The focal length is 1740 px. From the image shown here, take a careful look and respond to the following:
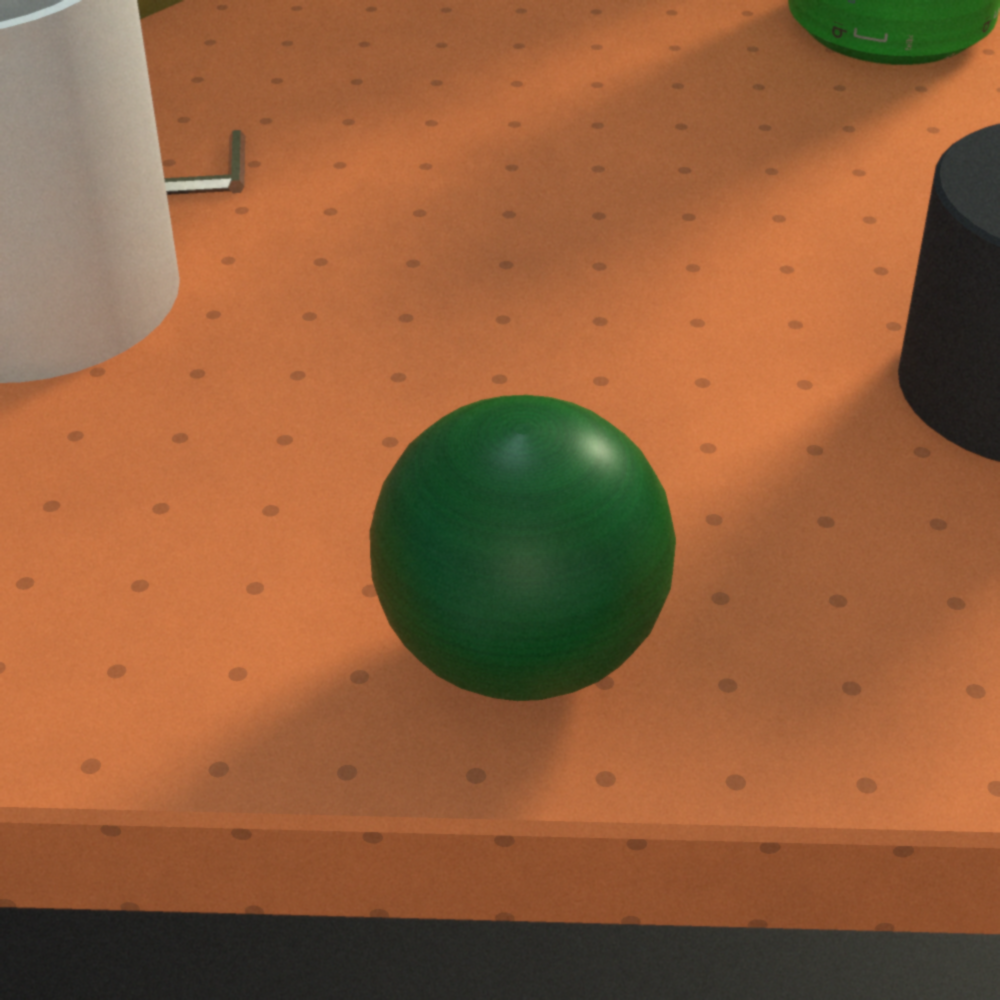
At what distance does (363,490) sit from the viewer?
1.242 ft

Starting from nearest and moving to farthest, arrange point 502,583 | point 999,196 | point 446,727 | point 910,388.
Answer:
1. point 502,583
2. point 446,727
3. point 999,196
4. point 910,388

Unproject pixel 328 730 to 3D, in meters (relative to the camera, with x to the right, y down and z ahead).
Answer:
(-0.032, 0.043, 0.327)

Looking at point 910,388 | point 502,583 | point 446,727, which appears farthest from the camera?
point 910,388

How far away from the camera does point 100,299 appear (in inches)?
15.88

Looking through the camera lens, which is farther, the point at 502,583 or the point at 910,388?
the point at 910,388

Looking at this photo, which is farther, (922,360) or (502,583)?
(922,360)

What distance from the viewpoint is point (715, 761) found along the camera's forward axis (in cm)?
32.1

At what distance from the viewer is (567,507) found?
0.30 meters

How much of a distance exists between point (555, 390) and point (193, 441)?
0.275 ft

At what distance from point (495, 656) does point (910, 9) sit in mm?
289

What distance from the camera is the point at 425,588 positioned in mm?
301

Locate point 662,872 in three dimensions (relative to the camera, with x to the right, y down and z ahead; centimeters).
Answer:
(3.0, 6.8, 31.7)

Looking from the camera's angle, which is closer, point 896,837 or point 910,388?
point 896,837

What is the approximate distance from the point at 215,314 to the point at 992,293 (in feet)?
0.61

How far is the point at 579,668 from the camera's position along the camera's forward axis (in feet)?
1.01

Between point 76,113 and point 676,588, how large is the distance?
163 mm

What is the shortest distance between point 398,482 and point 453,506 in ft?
0.05

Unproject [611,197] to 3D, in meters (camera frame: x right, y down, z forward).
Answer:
(0.030, -0.081, 0.467)

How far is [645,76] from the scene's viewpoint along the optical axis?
517 millimetres

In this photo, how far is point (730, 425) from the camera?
15.53 inches

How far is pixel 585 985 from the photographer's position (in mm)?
1202

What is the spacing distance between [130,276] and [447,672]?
0.488 ft
